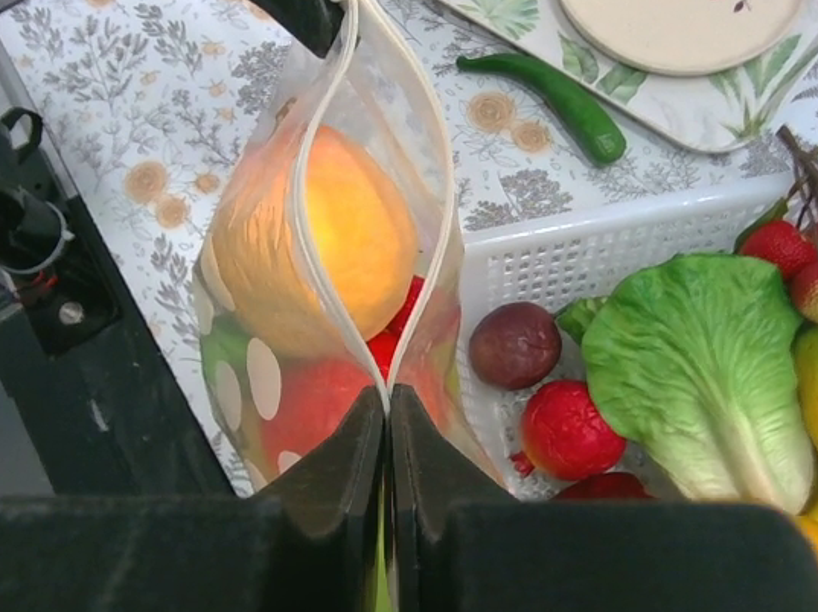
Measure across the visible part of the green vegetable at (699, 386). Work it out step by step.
True span ≈ 11.1 cm
Endpoints: (592, 397), (795, 378)
Span in the image = √((795 − 592)² + (397 − 378)²) = 204 px
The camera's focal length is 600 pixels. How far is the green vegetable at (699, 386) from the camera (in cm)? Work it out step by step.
Distance = focal length × true span ÷ span in the image = 600 × 11.1 ÷ 204 = 32.6 cm
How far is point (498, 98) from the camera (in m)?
0.507
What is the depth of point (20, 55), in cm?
56.9
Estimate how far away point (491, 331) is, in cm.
39.6
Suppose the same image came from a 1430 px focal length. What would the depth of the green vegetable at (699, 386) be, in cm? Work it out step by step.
Distance = focal length × true span ÷ span in the image = 1430 × 11.1 ÷ 204 = 77.8 cm
